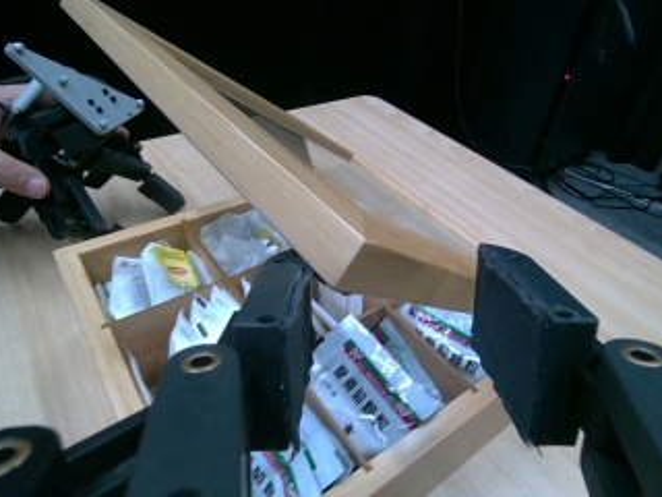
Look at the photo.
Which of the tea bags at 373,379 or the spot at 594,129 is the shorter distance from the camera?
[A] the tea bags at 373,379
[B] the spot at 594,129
A
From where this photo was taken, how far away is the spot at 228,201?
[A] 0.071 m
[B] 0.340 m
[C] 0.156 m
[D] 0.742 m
B
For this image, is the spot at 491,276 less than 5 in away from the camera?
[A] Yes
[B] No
A
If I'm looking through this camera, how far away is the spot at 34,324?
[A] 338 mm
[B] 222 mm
A
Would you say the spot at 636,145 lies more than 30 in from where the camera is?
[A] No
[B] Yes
B
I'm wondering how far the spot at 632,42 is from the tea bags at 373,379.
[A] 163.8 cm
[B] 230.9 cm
A
